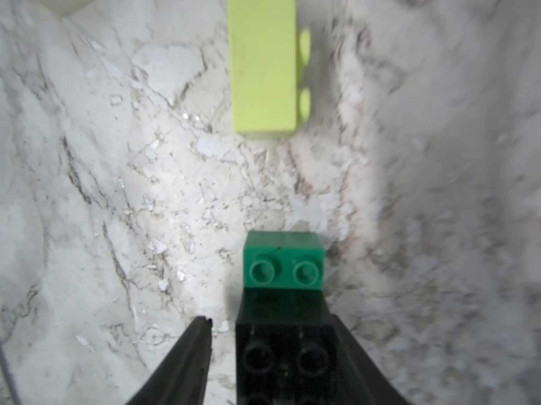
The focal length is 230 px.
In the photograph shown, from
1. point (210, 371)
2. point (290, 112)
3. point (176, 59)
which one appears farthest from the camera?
point (210, 371)

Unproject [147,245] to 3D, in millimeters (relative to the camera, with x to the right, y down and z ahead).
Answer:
(-60, 20, 108)

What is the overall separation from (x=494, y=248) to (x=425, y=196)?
3.9 cm

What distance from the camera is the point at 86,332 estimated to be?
0.380 feet

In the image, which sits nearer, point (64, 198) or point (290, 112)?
point (290, 112)

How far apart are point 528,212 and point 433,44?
3.13 inches

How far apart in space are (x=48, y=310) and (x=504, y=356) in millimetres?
231

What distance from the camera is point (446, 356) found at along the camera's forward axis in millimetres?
116

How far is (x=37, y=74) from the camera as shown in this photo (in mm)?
95

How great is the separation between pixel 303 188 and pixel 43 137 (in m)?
0.122

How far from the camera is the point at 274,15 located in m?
0.063

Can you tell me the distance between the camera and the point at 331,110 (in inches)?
3.83

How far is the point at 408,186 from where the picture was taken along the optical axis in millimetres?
103

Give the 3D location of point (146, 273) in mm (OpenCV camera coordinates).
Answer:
(-62, 33, 110)

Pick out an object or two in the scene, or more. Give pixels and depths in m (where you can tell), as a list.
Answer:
- lime brick (263, 66): 0.065 m
- green brick (284, 266): 0.091 m
- black lego brick (284, 350)

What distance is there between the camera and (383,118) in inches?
3.85

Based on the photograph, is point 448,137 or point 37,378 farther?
point 37,378

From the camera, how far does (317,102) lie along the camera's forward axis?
9.7 centimetres
